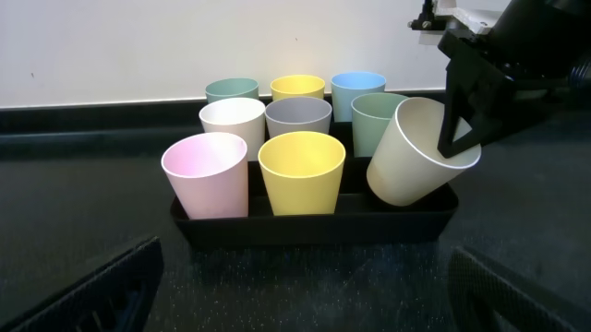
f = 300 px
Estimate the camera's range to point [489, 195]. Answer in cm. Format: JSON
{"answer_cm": 33.1}
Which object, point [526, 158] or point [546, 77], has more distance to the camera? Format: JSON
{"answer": "point [526, 158]"}
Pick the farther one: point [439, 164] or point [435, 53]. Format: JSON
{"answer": "point [435, 53]"}
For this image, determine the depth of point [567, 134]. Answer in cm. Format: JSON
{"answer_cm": 43.5}
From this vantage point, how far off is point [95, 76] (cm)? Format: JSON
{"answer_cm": 47.5}
